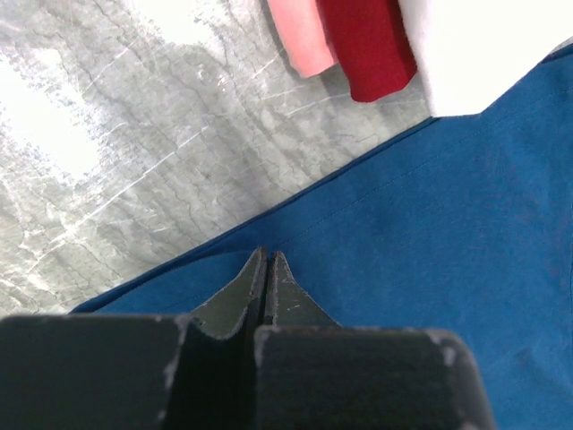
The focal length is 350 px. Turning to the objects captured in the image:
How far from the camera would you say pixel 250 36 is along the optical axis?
15.1 centimetres

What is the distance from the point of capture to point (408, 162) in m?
0.19

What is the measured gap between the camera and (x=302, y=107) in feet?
0.55

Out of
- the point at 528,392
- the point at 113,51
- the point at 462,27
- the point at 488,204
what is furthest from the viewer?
the point at 528,392

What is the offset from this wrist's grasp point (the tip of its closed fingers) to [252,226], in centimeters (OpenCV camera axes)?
(-1.1, -1.3, 3.4)

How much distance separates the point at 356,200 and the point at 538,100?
12.2cm

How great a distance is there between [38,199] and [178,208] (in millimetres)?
60

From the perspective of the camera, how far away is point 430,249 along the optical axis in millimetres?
220

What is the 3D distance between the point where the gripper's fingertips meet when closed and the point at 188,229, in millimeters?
52

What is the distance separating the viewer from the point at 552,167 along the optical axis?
0.22 m

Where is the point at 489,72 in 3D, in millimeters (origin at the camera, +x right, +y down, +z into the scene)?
(70, -50, 119)

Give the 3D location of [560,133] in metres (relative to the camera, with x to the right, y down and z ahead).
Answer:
(0.169, -0.052, 0.212)

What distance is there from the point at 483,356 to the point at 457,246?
0.11 metres

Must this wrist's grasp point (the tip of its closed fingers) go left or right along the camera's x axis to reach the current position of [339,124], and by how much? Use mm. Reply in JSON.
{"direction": "right", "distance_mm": 33}

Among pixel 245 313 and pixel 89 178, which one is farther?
pixel 89 178

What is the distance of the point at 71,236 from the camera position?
163 mm

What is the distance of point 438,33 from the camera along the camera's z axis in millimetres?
113

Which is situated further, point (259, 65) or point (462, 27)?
point (259, 65)

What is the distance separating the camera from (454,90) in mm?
125

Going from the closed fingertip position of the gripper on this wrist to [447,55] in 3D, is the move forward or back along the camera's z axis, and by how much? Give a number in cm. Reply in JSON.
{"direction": "back", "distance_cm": 3.2}

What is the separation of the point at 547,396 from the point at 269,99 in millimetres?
360

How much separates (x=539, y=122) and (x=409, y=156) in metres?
0.09

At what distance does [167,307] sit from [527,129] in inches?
9.09

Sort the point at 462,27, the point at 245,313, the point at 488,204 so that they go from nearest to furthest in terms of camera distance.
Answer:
the point at 245,313, the point at 462,27, the point at 488,204

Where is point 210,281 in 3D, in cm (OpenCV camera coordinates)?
(-4.0, 3.4, 18.7)

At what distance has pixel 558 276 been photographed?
0.26 meters
